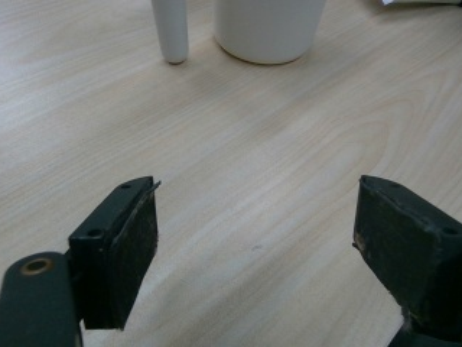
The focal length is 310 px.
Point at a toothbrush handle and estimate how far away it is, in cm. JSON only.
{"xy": [175, 48], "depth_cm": 18.9}
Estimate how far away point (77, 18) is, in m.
0.23
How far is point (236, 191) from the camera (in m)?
0.15
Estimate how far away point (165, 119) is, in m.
0.17
